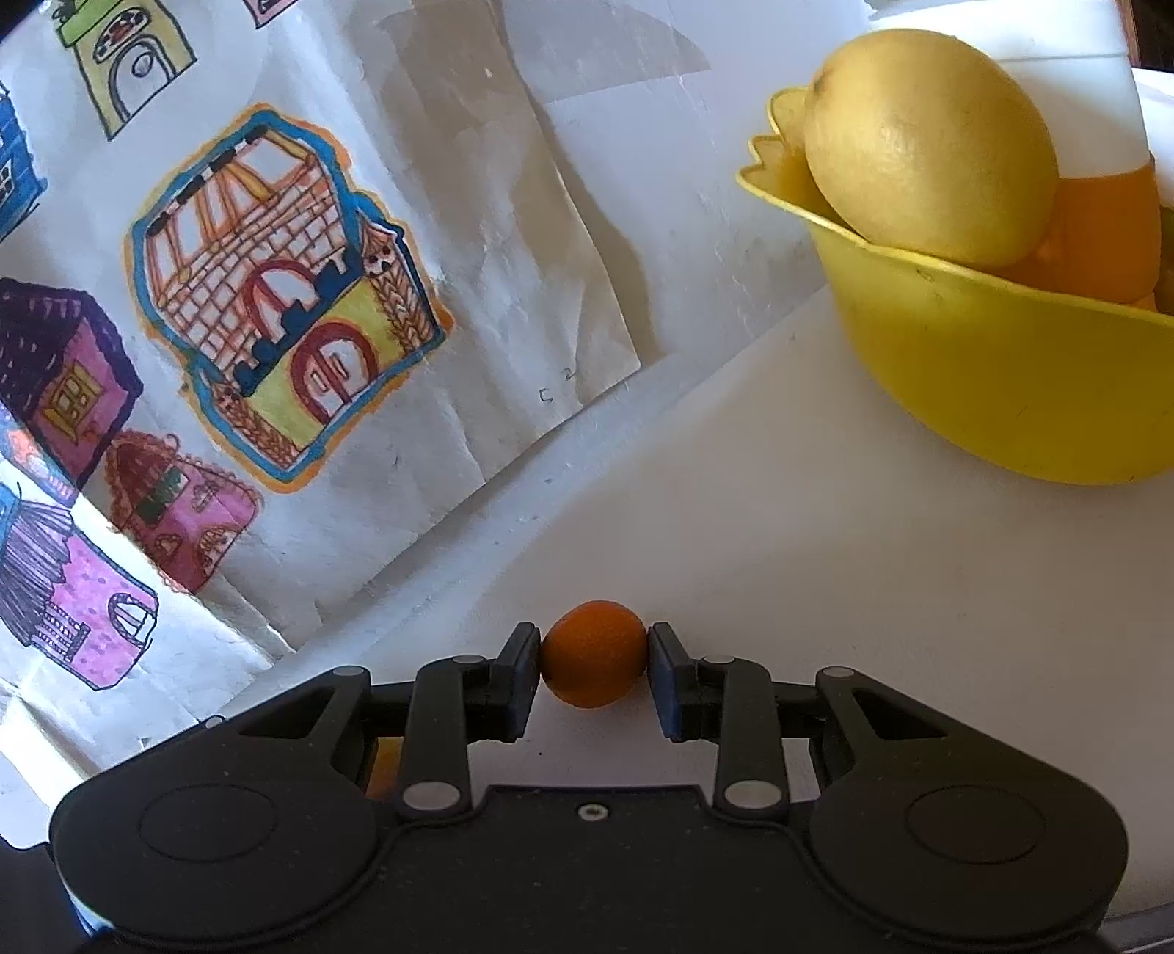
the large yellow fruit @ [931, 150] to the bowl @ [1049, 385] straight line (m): 0.063
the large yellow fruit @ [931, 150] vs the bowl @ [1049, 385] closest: large yellow fruit
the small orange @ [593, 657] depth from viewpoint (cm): 13.7
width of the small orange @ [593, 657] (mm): 30
